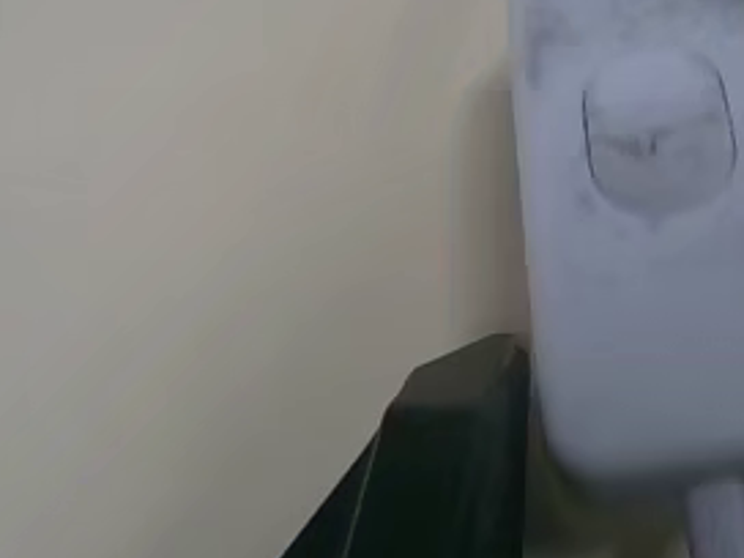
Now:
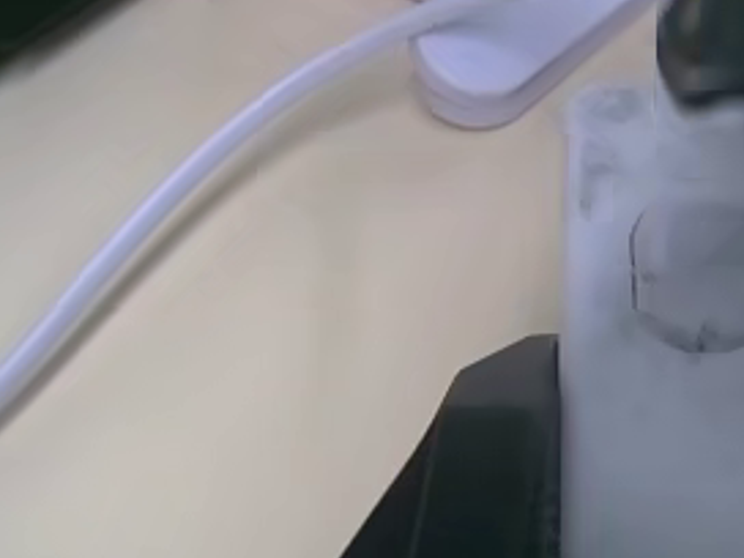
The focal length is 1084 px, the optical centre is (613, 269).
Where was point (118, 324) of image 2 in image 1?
out of view
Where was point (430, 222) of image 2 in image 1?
out of view
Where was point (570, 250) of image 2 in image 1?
moved
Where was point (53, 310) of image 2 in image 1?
out of view
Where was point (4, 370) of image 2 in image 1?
out of view
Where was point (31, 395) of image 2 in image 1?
out of view
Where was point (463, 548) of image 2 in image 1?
on the gripper
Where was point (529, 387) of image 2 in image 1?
on the gripper
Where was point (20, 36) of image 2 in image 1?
out of view
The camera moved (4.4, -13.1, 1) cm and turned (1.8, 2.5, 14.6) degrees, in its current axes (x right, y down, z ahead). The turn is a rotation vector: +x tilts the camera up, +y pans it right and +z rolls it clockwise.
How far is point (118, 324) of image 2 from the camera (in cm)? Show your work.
In image 1: out of view, so can't triangulate
Estimated depth: about 19.1 cm
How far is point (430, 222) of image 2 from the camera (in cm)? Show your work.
In image 1: out of view, so can't triangulate
Estimated depth: about 20.4 cm
